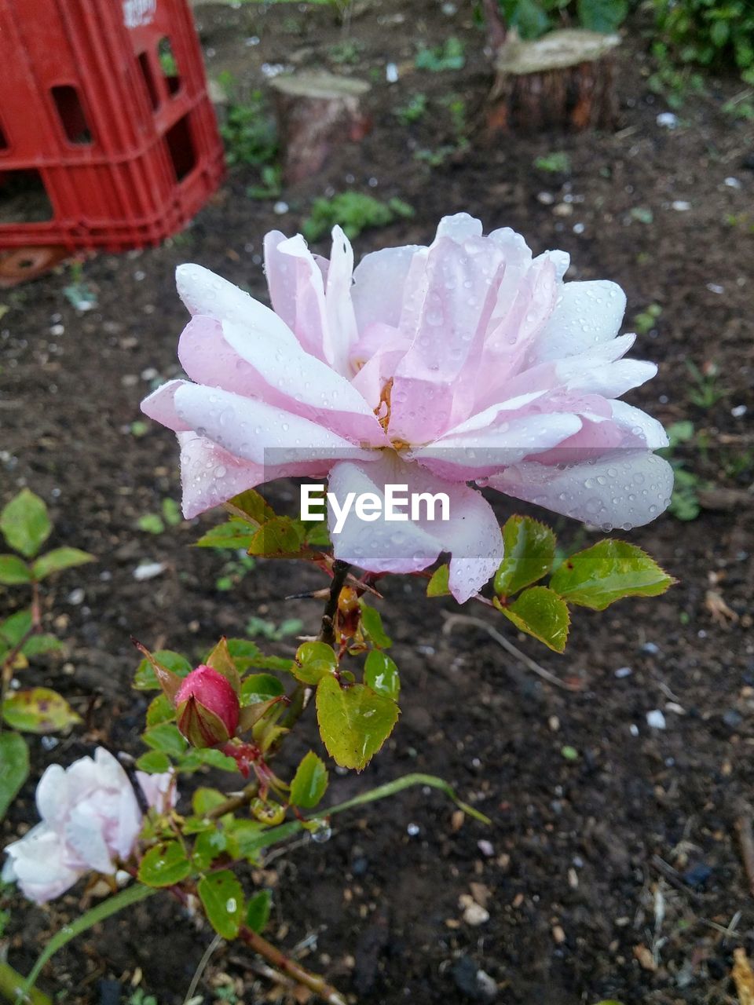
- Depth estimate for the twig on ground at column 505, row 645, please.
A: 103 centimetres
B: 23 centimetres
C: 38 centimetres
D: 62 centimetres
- C
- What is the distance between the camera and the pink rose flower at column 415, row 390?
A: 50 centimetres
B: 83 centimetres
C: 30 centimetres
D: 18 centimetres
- D
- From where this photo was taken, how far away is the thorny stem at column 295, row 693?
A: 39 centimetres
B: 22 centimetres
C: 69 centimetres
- B
